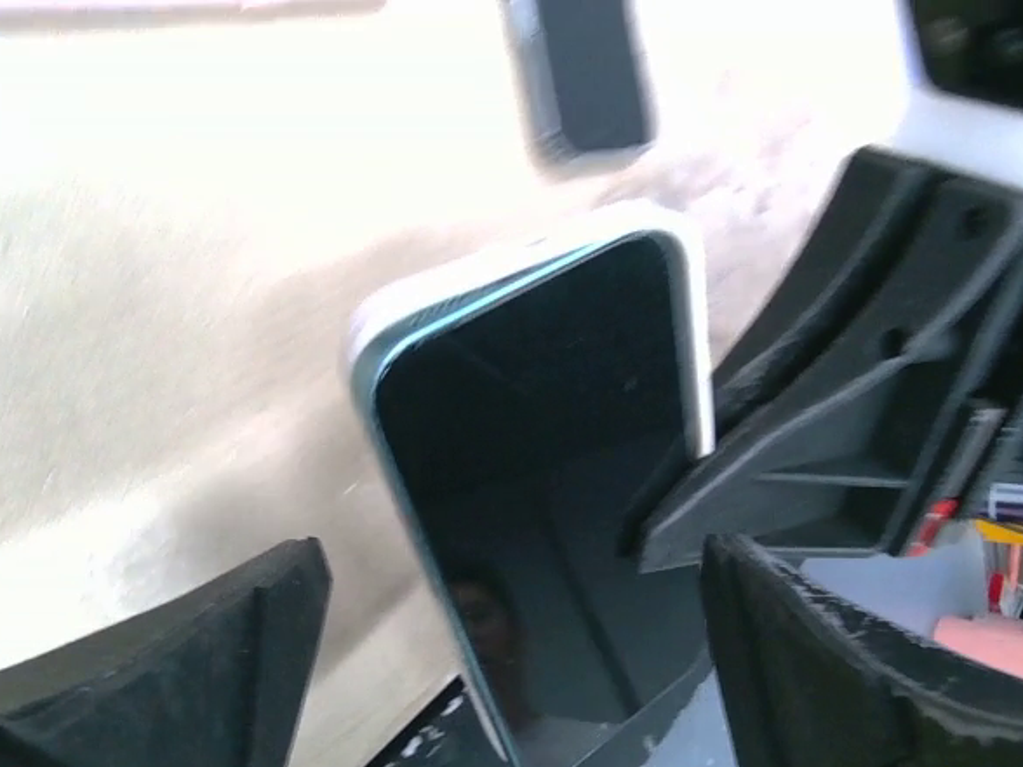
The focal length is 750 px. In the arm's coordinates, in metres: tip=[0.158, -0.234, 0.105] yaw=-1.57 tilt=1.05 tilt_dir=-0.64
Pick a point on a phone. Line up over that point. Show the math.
Phone: at (531, 352)
Spot straight below the gripper: (484, 543)
Gap right in the image ≈ -0.002 m
Gap up in the image ≈ 0.039 m
Image right, in the arm's axes = (cos(yaw), sin(yaw)) = (cos(-1.57), sin(-1.57)) = (0.001, -1.000)
Image up, in the arm's axes = (-sin(yaw), cos(yaw)) = (1.000, 0.001)
Move = gap right × image right + gap up × image up = -0.002 × (0.001, -1.000) + 0.039 × (1.000, 0.001) = (0.039, 0.002) m
Target = tip + move = (0.158, -0.234) + (0.039, 0.002) = (0.197, -0.232) m
Length of the move = √(0.039² + 0.002²) = 0.039 m
Lined up before moving (within 0.02 m)? 0.039 ≥ 0.02, so no
